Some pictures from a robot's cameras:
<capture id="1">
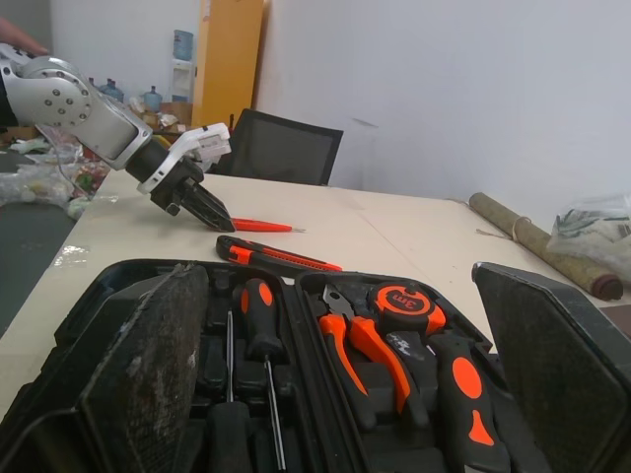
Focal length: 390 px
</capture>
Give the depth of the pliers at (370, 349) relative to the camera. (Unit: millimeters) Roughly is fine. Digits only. 275
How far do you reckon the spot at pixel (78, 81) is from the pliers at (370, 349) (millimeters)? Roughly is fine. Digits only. 356
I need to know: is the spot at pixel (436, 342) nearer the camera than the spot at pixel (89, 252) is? yes
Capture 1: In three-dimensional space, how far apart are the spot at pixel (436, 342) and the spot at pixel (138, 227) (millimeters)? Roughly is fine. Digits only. 346
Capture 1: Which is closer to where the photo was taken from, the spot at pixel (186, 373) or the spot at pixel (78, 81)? spot at pixel (186, 373)
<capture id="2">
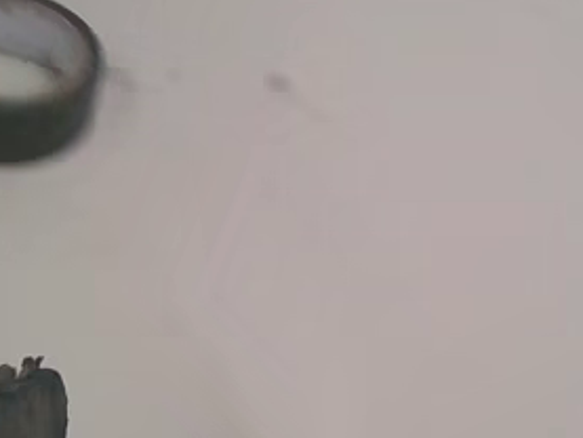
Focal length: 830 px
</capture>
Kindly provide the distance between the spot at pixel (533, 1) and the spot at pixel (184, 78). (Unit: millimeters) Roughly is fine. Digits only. 167
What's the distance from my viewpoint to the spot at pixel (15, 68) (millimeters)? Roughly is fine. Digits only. 211
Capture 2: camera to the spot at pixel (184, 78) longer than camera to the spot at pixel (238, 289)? yes
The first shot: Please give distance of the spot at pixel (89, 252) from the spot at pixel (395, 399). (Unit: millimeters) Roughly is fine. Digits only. 312
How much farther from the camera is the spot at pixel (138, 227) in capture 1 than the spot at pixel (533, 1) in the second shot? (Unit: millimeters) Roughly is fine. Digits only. 111
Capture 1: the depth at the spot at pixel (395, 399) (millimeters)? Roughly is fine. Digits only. 235
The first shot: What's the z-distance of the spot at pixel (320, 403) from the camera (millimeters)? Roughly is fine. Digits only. 213
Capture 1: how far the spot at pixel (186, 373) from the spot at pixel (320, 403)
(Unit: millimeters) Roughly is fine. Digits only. 151
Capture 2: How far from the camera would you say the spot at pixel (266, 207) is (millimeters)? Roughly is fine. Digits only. 206
